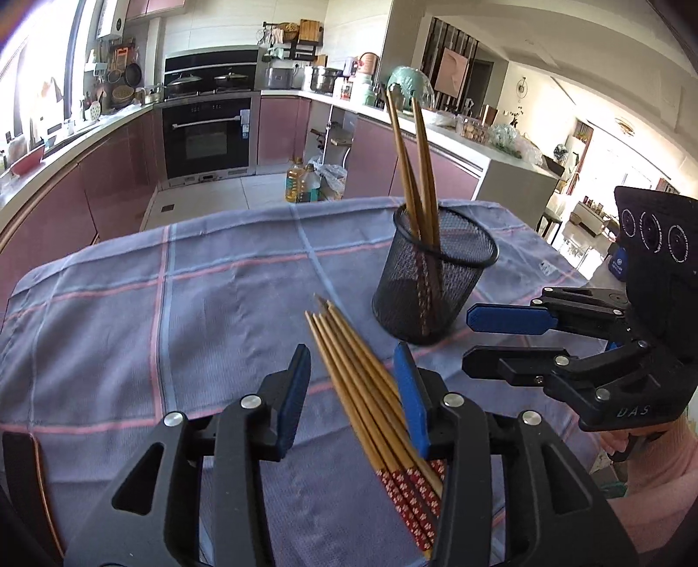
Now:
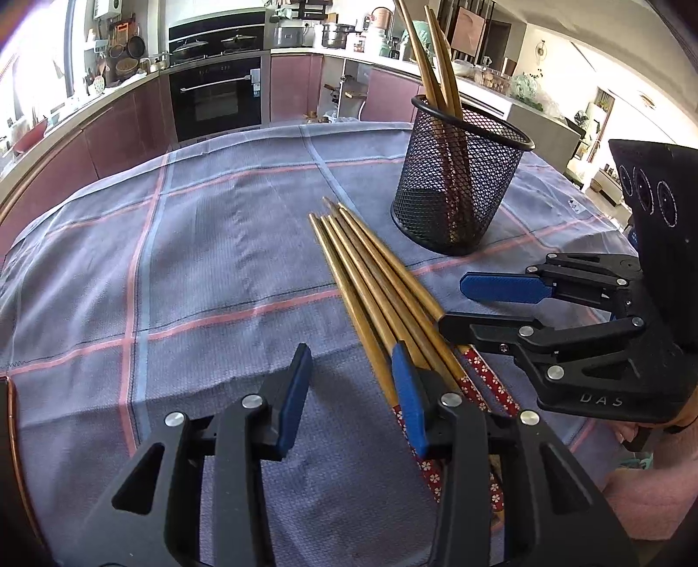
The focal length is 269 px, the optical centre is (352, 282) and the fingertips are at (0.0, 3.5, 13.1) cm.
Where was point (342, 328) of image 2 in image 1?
[335, 412]
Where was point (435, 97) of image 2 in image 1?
[414, 207]
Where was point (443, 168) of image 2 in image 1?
[419, 276]
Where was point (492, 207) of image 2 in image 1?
[460, 303]
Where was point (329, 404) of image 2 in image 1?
[327, 470]
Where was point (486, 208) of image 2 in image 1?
[454, 304]
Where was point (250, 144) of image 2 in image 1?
[245, 226]
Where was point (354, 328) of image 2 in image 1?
[343, 414]
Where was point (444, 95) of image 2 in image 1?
[424, 206]
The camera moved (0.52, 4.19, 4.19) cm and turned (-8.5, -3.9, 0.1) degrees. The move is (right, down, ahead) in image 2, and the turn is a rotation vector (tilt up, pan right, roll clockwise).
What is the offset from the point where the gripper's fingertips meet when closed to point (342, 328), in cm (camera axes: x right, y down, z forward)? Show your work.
Match in image 1: (335, 412)
Lens distortion: too large to triangulate
Depth ≈ 14.2 cm
Right of the camera = (x - centre x) · depth / focal length = (342 - 352) · 14.2 / 269 = -0.5 cm
Down from the camera = (y - centre y) · depth / focal length = (328 - 282) · 14.2 / 269 = 2.4 cm
Offset = (right, down, depth) - fingertips = (-0.5, 2.4, 14.2) - (0.0, 3.5, 13.1) = (-0.5, -1.1, 1.1) cm
Between the fingers? maybe
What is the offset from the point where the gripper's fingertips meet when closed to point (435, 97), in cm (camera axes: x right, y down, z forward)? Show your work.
Match in image 1: (414, 207)
Lens distortion: too large to triangulate
Depth ≈ 15.3 cm
Right of the camera ≈ 6.0 cm
Down from the camera ≈ -13.3 cm
Offset = (right, down, depth) - fingertips = (6.0, -13.3, 15.3) - (0.0, 3.5, 13.1) = (6.0, -16.8, 2.2) cm
Between the fingers? no
